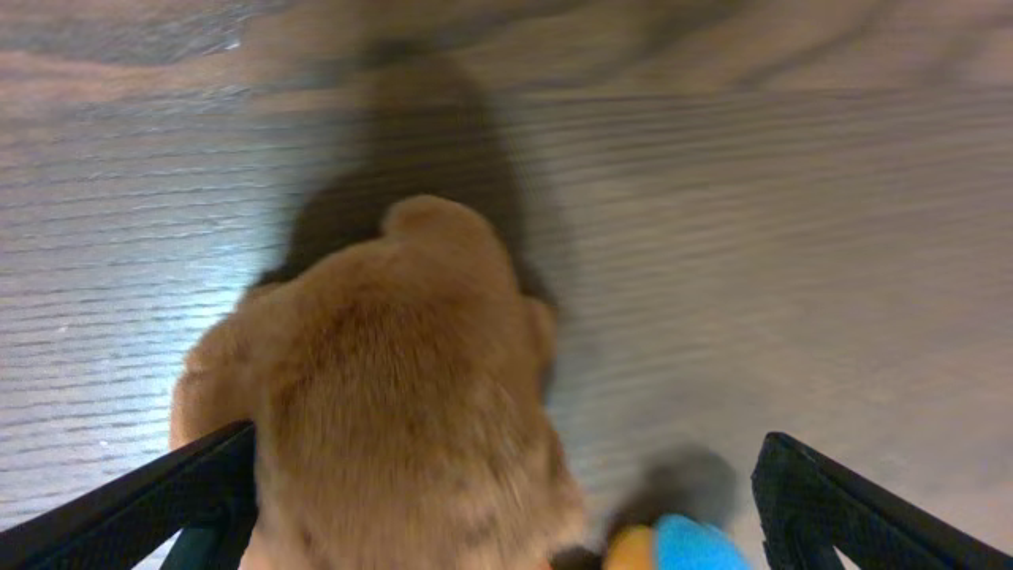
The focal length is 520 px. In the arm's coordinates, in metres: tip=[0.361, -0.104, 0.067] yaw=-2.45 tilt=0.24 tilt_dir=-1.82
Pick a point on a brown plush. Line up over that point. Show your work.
Brown plush: pixel (377, 358)
Going straight down, the gripper lands at: (455, 321)
Offset right in the image ~ -0.022 m
Offset up in the image ~ 0.018 m, after correcting for the viewing angle (in raw pixels, the point is below the landing spot)
Image right, in the arm's axes = (cos(yaw), sin(yaw)) = (cos(-2.45), sin(-2.45)) = (-0.770, -0.638)
Image up, in the arm's axes = (-sin(yaw), cos(yaw)) = (0.638, -0.770)
Move = offset right * image right + offset up * image up = -0.022 * (-0.770, -0.638) + 0.018 * (0.638, -0.770) = (0.028, 0.000) m
Target = tip + move = (0.361, -0.104) + (0.028, 0.000) = (0.389, -0.104) m
Distance to move = sqrt(0.028**2 + 0.000**2) = 0.028 m
Lined up already (within 0.02 m)? 0.028 >= 0.02, so no
